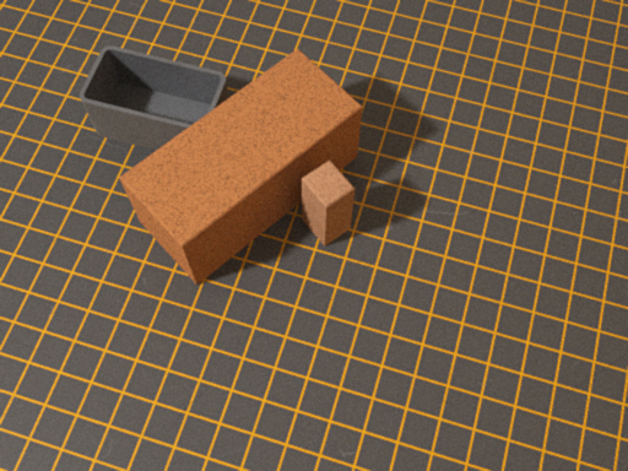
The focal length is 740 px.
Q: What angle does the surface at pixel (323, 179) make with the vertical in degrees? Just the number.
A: 90
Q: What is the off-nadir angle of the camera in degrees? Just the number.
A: 25
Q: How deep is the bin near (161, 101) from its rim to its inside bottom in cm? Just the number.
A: 3
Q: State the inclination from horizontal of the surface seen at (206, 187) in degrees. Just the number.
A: 0
